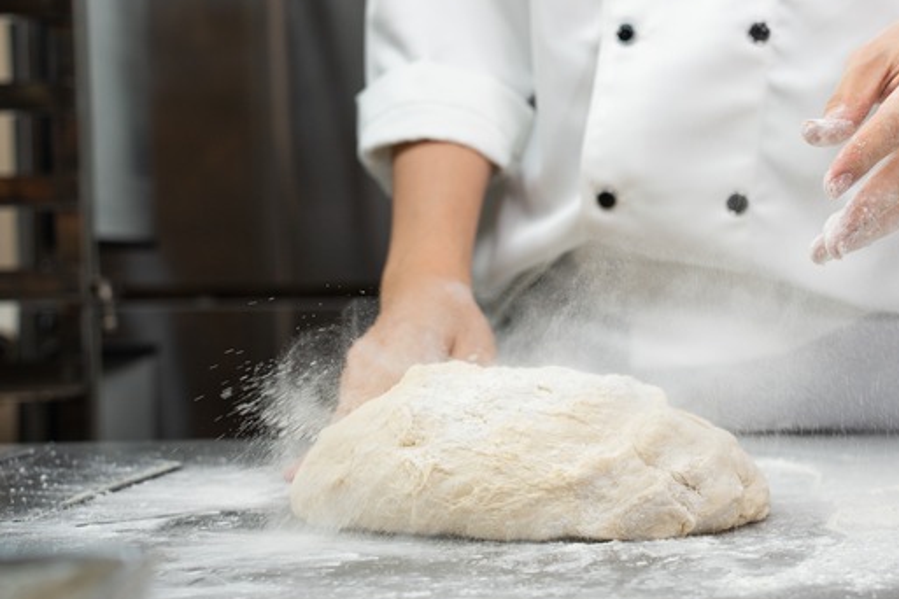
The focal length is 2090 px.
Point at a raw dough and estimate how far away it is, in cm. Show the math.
Location: (528, 461)
Edge pixels: (307, 454), (756, 468)
Apparent size = sqrt((756 - 307)^2 + (468 - 454)^2) = 449 px
Real size: about 28.9 cm
Distance from the camera = focal length * real size / apparent size = 2090 * 28.9 / 449 = 134.5 cm
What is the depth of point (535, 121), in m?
1.85
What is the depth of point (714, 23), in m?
1.71
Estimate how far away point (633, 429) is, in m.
1.36
